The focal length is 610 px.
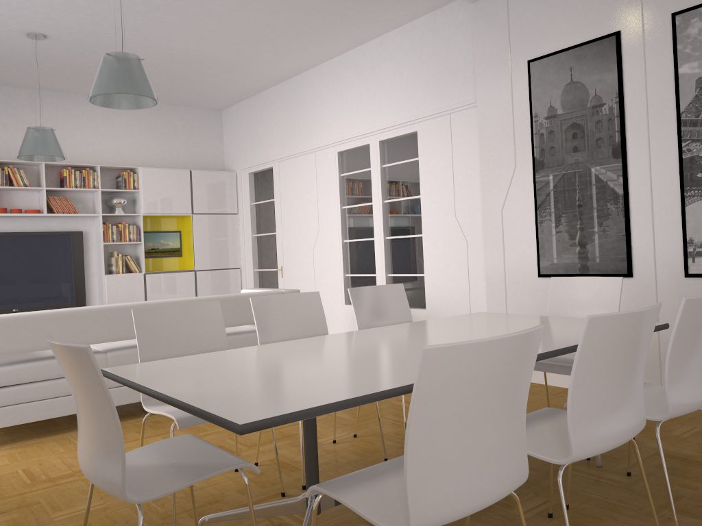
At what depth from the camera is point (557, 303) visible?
384cm

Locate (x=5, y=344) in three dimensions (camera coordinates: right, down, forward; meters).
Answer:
(-2.25, 0.62, 3.97)

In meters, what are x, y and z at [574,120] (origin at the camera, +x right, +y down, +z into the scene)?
(1.72, -0.99, 4.66)

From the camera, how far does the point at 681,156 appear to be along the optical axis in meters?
4.07

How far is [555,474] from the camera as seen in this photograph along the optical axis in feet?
9.93

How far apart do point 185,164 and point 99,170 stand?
4.71 ft

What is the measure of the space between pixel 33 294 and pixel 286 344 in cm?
605

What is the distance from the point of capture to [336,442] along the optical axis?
371cm

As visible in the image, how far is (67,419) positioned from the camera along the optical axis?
4.58 meters

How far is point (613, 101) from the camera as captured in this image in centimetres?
441

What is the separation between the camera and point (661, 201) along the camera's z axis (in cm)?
419

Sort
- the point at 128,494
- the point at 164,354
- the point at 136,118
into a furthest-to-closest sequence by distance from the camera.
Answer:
the point at 136,118 > the point at 164,354 > the point at 128,494

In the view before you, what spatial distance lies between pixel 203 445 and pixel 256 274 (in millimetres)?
6893

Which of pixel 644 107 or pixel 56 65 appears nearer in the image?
pixel 644 107

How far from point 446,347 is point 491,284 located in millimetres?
4063

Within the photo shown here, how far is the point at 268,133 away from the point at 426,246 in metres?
3.44

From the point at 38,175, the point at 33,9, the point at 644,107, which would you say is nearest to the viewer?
the point at 644,107

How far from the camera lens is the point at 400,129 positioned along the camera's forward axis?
644 centimetres

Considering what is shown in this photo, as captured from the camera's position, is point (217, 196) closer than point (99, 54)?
No

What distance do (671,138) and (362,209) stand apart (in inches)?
141

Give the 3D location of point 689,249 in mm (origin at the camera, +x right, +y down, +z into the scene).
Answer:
(2247, -4, 4038)

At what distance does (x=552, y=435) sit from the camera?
7.11 ft

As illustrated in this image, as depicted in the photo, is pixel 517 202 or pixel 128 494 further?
pixel 517 202
